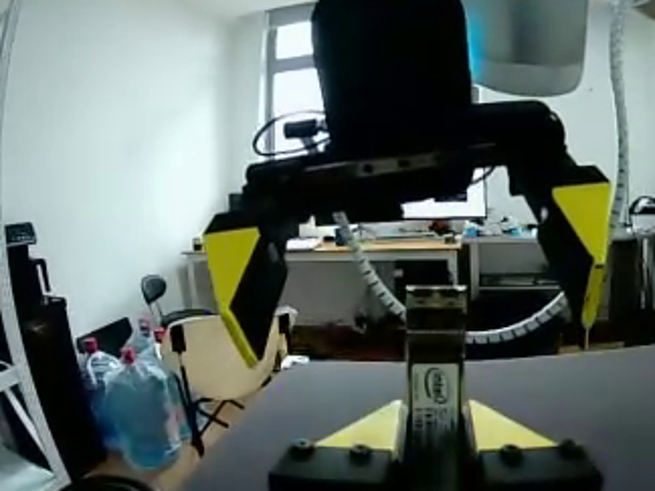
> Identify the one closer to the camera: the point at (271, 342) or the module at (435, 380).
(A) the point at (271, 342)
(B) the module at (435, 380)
(B)
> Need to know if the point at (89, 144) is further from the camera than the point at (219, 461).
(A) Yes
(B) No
(A)
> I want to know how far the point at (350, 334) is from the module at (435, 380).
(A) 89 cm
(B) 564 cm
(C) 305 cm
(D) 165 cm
(C)
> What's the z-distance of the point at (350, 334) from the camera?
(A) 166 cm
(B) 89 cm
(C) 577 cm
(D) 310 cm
(D)
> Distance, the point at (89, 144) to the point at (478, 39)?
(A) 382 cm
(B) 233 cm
(B)
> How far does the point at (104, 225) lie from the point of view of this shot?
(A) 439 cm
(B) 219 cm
(B)
